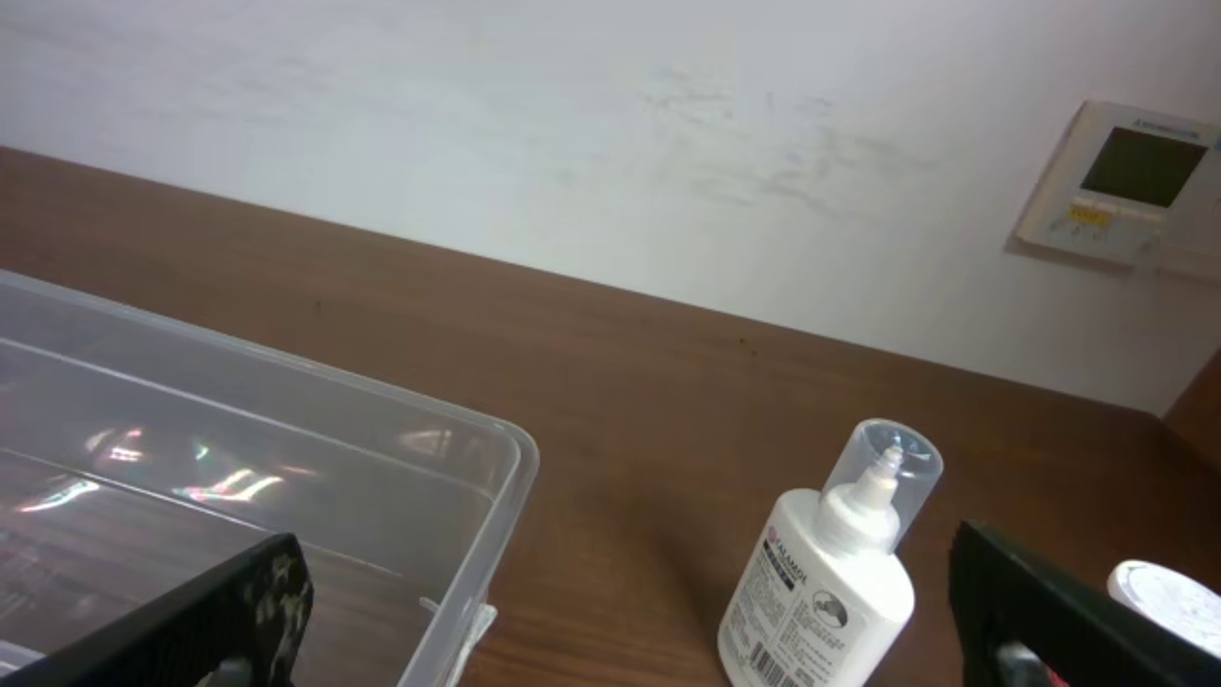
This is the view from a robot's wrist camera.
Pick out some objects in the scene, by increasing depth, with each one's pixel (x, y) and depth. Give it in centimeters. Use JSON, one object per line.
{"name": "white plastic bottle", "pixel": [823, 594], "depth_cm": 21.9}
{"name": "clear plastic bin", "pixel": [140, 453], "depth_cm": 29.6}
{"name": "white wall control panel", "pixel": [1124, 184], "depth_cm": 54.4}

